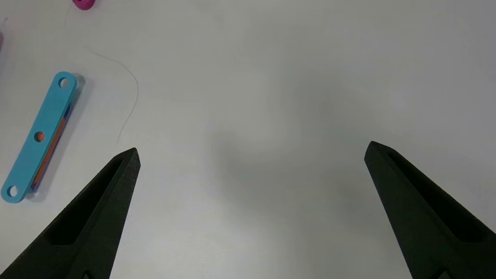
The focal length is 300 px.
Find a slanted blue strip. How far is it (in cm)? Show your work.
Position in the image: (59, 94)
Endpoints: (9, 202), (70, 74)
Span in pixels = √((70 - 9)² + (202 - 74)²) = 142 px
Actual span ≈ 11.7 cm
Depth = focal length × actual span / span in pixels = 300 × 11.7 / 142 = 24.7 cm
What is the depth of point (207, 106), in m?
0.251
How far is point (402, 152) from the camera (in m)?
0.237
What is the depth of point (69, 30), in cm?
26.5
